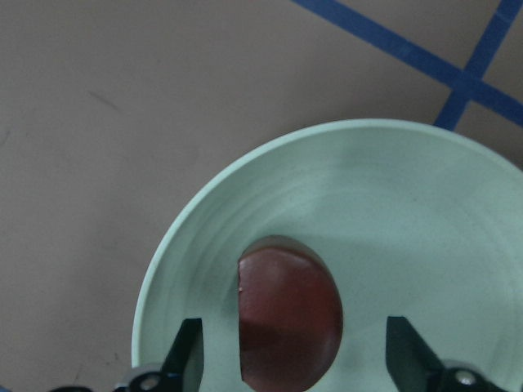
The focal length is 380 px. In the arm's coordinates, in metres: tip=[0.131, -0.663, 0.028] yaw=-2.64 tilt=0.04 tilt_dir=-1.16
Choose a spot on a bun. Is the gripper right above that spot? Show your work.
Bun: pixel (291, 318)
Spot straight below the gripper: (292, 332)
Gap right in the image ≈ -0.001 m
Gap up in the image ≈ 0.009 m
Image right, in the arm's axes = (cos(yaw), sin(yaw)) = (cos(-2.64), sin(-2.64)) = (-0.877, -0.481)
Image up, in the arm's axes = (-sin(yaw), cos(yaw)) = (0.481, -0.877)
Move = gap right × image right + gap up × image up = -0.001 × (-0.877, -0.481) + 0.009 × (0.481, -0.877) = (0.005, -0.007) m
Goal = tip + move = (0.131, -0.663) + (0.005, -0.007) = (0.136, -0.670) m
Length of the move = √(0.005² + (-0.007)²) = 0.009 m
Lined up (within 0.02 m)? 0.009 < 0.02, so yes
